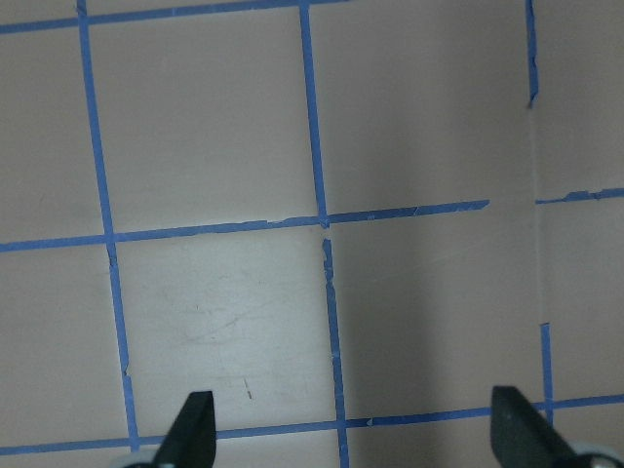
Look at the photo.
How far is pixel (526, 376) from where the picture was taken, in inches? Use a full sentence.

The distance from the camera to pixel (526, 376) is 20.5 inches.

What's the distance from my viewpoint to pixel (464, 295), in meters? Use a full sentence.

Pixel (464, 295) appears at a camera distance of 0.511 meters.

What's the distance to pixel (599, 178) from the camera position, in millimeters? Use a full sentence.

From the viewpoint of this photo, pixel (599, 178) is 499 millimeters away.

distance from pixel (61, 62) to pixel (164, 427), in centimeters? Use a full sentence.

The distance from pixel (61, 62) to pixel (164, 427) is 41.4 centimeters.

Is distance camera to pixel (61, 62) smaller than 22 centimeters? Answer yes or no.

no

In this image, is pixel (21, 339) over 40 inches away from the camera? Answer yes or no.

no

